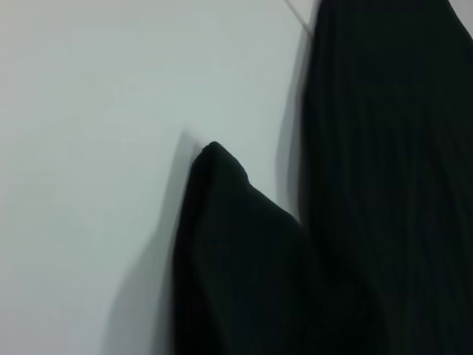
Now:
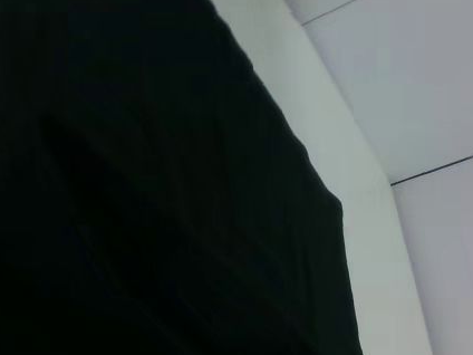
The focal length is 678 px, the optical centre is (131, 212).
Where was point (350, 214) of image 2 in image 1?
out of view
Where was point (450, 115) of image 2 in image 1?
out of view
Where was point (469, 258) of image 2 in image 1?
out of view
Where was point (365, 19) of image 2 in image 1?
out of view
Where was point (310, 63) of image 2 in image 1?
out of view
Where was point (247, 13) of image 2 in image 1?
out of view
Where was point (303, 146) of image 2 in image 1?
out of view
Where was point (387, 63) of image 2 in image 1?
out of view
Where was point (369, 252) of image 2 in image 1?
out of view
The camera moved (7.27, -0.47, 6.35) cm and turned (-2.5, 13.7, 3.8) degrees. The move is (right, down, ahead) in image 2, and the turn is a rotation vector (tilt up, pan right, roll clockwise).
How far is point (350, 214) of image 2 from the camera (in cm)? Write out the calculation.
Match in image 1: out of view, so can't triangulate
Depth by eye ≈ 81.1 cm
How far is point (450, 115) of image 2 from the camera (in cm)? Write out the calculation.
Match in image 1: out of view, so can't triangulate
Depth by eye ≈ 103.1 cm
